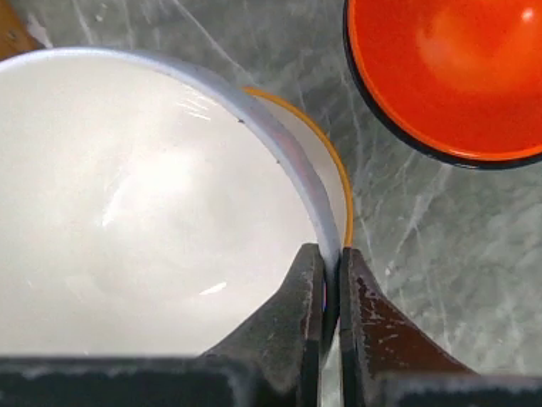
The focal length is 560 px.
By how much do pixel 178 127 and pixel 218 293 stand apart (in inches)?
2.27

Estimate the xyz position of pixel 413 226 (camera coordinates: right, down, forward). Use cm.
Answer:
(7.2, 1.2, 27.8)

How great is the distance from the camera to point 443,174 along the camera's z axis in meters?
0.274

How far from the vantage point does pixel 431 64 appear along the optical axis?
23.1 centimetres

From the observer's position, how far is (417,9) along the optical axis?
8.99 inches

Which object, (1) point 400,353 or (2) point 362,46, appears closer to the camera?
(1) point 400,353

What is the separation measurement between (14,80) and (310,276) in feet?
0.302

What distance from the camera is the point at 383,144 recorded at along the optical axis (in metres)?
0.280

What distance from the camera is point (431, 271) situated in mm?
276

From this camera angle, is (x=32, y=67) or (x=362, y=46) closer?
(x=32, y=67)

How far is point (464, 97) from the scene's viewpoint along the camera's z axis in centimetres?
23.1

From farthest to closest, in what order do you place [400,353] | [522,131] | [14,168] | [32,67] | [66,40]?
1. [66,40]
2. [522,131]
3. [14,168]
4. [32,67]
5. [400,353]

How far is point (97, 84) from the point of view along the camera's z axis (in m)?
0.161

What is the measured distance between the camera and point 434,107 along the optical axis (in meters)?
0.222

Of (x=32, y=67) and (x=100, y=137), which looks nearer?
(x=32, y=67)

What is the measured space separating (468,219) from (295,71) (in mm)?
117

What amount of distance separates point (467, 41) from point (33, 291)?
0.194 metres

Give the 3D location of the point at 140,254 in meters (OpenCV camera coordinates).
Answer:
(-0.044, 0.017, 0.197)

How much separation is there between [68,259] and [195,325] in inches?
1.85

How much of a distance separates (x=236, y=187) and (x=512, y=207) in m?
0.157

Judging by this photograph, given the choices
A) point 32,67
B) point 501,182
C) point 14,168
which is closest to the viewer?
point 32,67

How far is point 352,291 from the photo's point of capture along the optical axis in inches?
4.41

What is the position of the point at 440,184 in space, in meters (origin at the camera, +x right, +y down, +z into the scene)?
(0.086, -0.010, 0.275)
